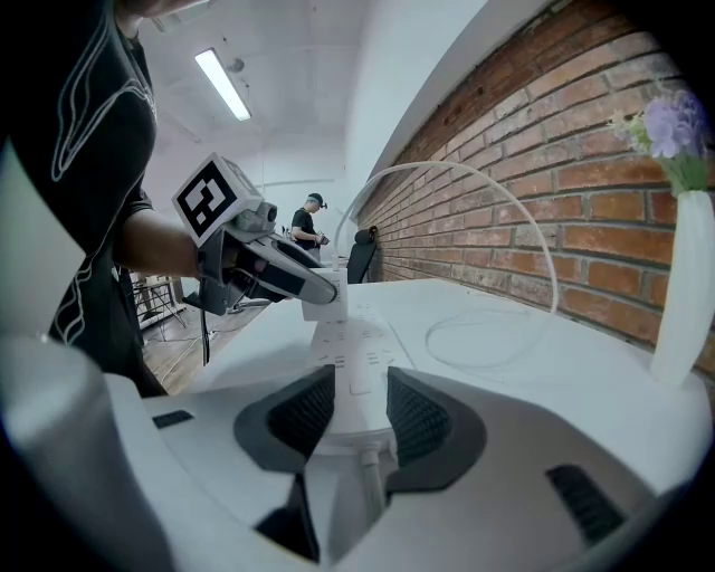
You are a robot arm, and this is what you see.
### What's the range from the camera to the spot at pixel <494, 198>, in cm?
35.4 cm

### Tell me how far into the scene the spot at pixel <298, 315> sits, measured from the camera. (Unit: cm)
32.3 cm

### Camera distance of the spot at pixel <485, 351>, in cm?
17.4 cm

### What is the distance between the camera and the spot at pixel <372, 384>, in cm?
11.2 cm

